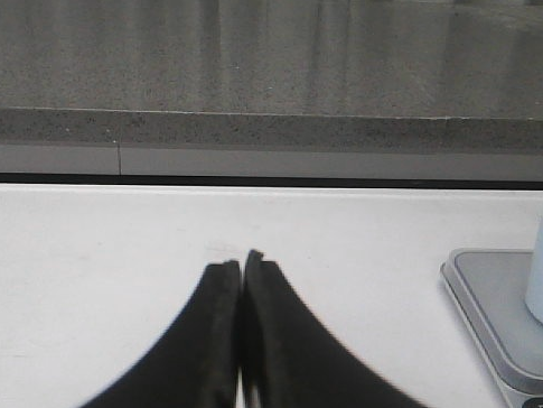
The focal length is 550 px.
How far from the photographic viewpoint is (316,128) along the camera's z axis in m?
0.629

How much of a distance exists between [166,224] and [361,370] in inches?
20.50

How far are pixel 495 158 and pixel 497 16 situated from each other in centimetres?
51.5

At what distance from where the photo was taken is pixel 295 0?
1088 mm

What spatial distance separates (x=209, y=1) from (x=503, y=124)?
64.0 centimetres

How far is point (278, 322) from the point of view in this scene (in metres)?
0.094

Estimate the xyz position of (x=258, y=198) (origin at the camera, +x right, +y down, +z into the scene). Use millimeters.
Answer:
(-16, -6, 641)

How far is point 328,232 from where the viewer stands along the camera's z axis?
1.945 feet

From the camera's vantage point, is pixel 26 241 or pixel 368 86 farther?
pixel 368 86

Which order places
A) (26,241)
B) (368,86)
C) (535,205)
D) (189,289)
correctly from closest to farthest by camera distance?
(189,289)
(26,241)
(535,205)
(368,86)

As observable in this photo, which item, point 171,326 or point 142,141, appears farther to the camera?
point 142,141

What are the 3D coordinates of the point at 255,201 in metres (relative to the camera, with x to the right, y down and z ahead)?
(-0.018, -0.003, 0.636)

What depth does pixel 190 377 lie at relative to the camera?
75 millimetres

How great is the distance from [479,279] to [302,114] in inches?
10.00

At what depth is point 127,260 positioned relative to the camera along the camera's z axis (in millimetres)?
530

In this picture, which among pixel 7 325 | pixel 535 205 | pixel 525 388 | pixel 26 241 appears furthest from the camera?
pixel 535 205

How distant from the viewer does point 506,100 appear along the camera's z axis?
2.246 feet

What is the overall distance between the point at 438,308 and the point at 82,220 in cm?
36.5

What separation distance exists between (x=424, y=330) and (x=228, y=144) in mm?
291

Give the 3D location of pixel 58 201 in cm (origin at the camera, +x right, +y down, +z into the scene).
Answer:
(-23.8, -0.3, 60.6)

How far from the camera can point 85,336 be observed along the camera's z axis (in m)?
0.447

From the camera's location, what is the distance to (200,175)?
25.94 inches
